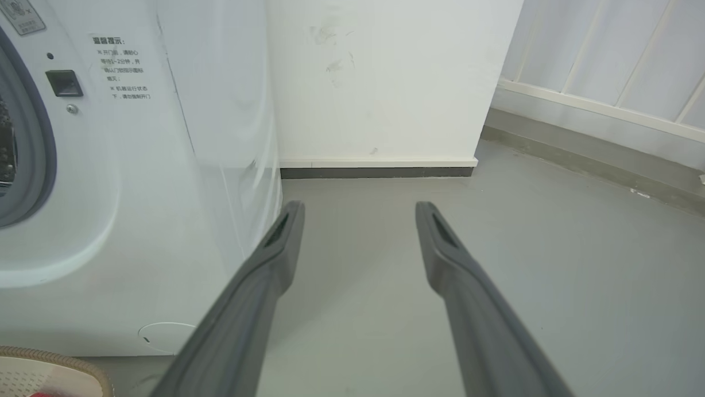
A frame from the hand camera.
what is distance of point <204, 249> to the camera
(Unit: m) -> 0.341 m
what is distance of point <120, 110> to the camera
(Unit: m) -> 0.235 m
what is distance of point <451, 369> to the camera
(Unit: m) -> 0.503 m
what is distance of point <441, 163> to the camera
(Unit: m) -> 0.988 m
what is distance of point <120, 250> to the camera
(Unit: m) -> 0.328 m
what is distance of point <539, 373> to the camera
(Unit: m) -> 0.056 m
Point <398, 339> — depth (m)? -> 0.559 m
What's the spatial distance between point <451, 369> and point <539, 373> (m)? -> 0.541 m
